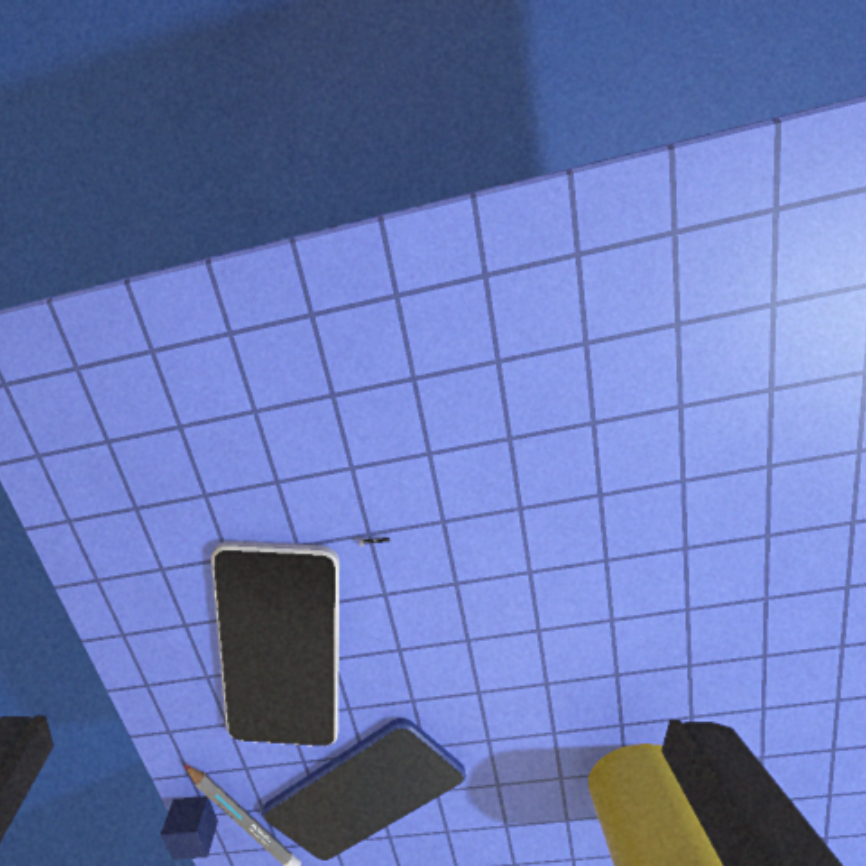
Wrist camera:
Input: What lateral offset separates the mug from the gripper's fingertips, in centimeters?
Output: right: 17.4
Input: What lateral offset separates the pencil from the gripper's fingertips, in centimeters?
Output: left: 8.6
Input: What lateral offset separates the phone located at (278, 641) from the gripper's fingertips, in centimeters?
Output: left: 5.0
Input: What lateral offset separates pixel (792, 576) from the gripper's fingertips, in centimeters?
Output: right: 24.9
